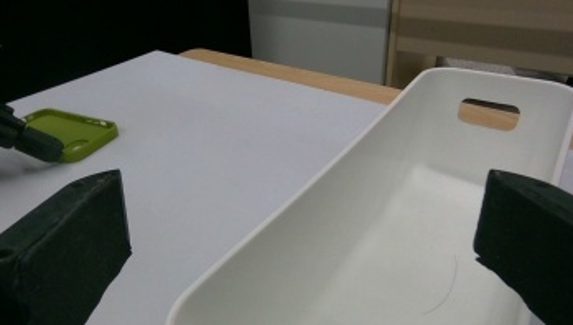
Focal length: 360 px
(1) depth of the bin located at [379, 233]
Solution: 10.7 in
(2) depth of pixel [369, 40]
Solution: 60.1 in
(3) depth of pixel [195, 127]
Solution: 16.9 in
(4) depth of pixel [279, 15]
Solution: 67.3 in
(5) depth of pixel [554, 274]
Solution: 2.9 in
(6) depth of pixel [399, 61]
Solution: 62.7 in
